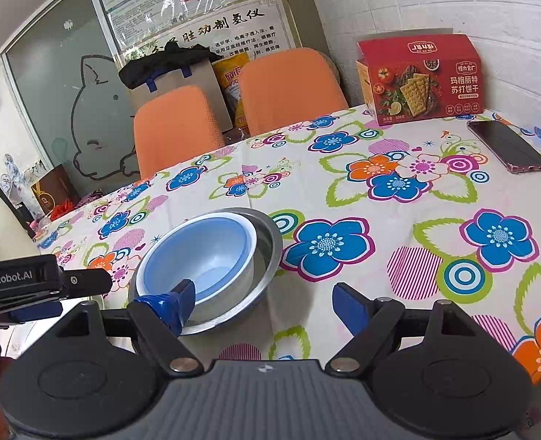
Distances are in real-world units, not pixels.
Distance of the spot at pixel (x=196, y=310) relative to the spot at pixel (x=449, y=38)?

Approximately 56.3 centimeters

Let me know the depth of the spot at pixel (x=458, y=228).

Approximately 21.5 centimeters

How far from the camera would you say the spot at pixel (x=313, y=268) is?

Approximately 24.1 centimeters

